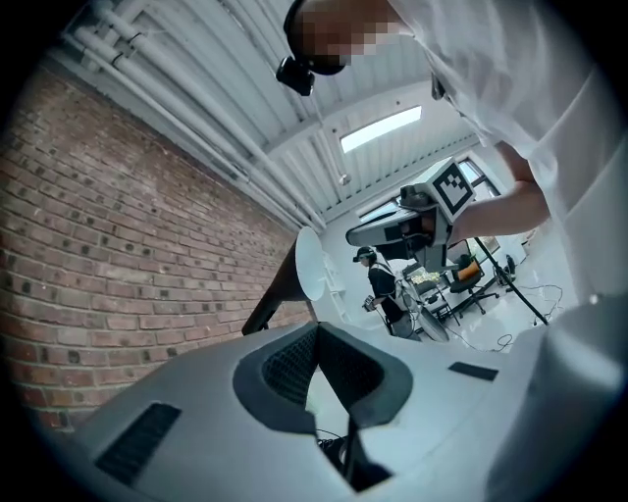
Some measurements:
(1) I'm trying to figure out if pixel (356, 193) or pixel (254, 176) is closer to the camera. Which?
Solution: That's pixel (254, 176).
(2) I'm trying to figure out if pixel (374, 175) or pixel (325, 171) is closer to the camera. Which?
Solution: That's pixel (325, 171).
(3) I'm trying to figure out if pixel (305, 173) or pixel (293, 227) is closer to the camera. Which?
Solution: That's pixel (305, 173).
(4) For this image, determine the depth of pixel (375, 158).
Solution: Maybe 230 cm.
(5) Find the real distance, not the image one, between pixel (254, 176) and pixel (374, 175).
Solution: 239 cm or so.
